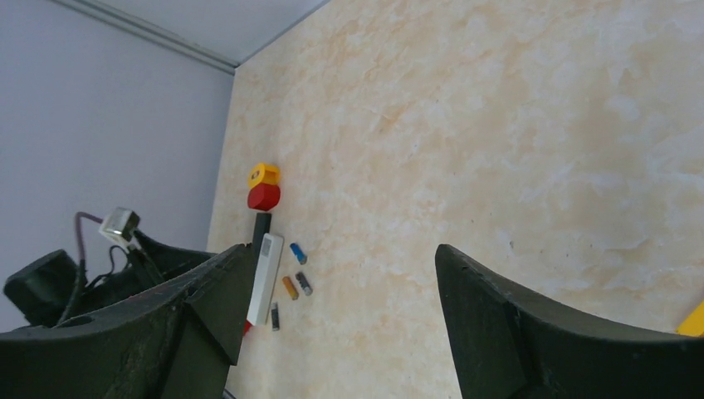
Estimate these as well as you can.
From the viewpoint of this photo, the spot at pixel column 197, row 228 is 89.4 centimetres away.
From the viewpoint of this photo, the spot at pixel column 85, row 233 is 74.4 centimetres away.
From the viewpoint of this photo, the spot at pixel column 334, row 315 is 47.3 centimetres away.
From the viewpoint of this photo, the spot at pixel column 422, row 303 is 37.3 centimetres away.
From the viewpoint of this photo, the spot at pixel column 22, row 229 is 68.1 centimetres away.
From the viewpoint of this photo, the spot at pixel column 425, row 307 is 37.0 centimetres away.
